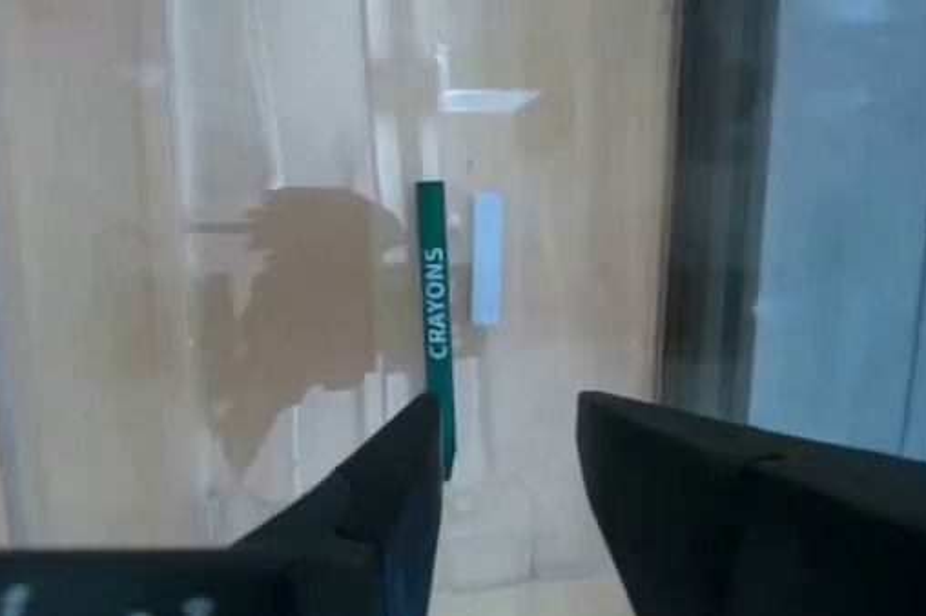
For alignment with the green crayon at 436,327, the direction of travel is left.
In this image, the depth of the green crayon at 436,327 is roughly 0.18 metres.
